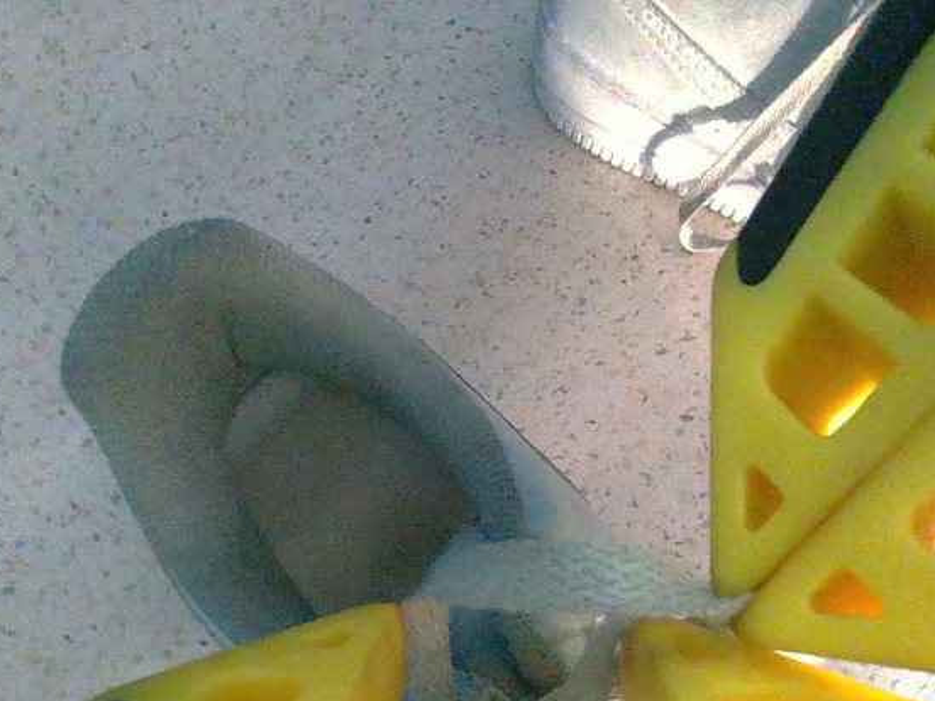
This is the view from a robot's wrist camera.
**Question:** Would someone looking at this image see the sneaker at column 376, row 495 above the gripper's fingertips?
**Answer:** yes

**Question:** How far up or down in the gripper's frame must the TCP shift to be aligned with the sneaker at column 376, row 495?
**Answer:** down 5.0 cm

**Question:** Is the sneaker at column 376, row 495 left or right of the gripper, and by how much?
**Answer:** left 4.4 cm

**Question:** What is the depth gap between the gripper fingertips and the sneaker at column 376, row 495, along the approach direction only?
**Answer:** 10.9 cm

